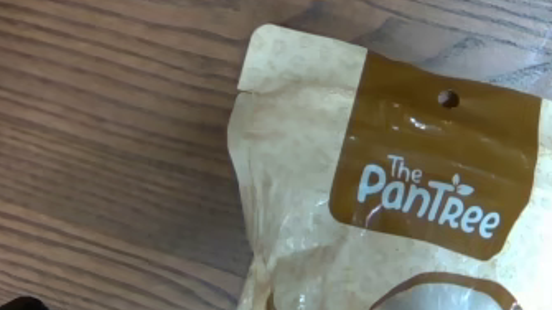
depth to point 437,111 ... 18.8 cm
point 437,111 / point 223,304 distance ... 12.6 cm
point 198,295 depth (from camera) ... 24.1 cm
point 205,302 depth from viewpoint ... 24.1 cm
